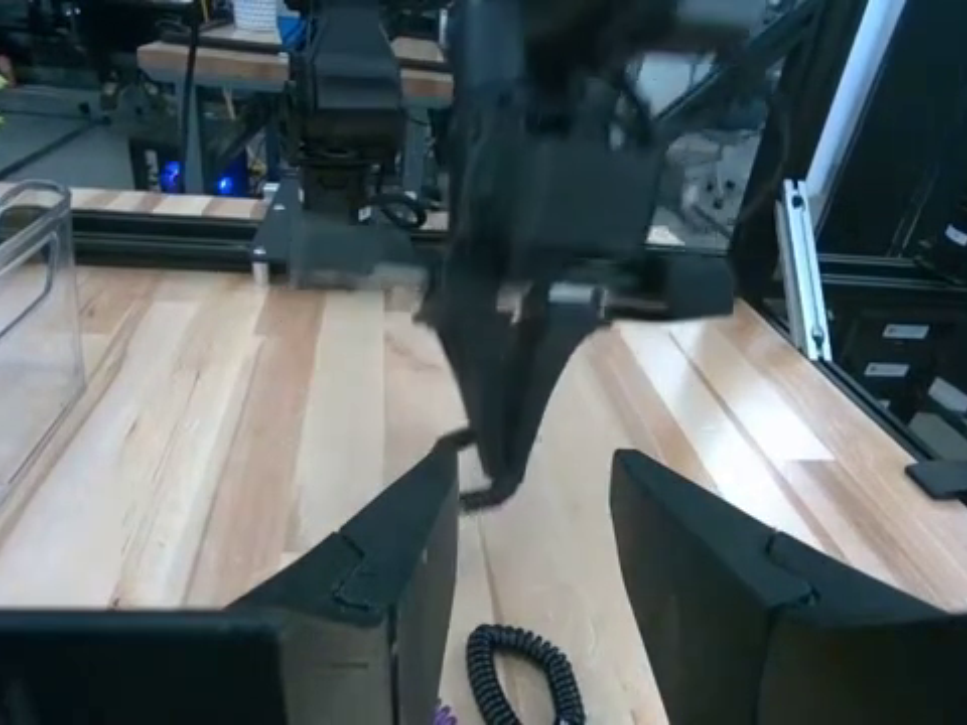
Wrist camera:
In the approach direction, what's the distance between the fingertips and the black coil at column 516, row 675?
(a) 9.1 cm
(b) 13.7 cm
(c) 6.0 cm
Answer:
a
What is the up/down distance the TCP must travel in the tool frame to align with the black coil at column 516, row 675?
(a) 13.3 cm down
(b) 13.3 cm up
Answer:
a
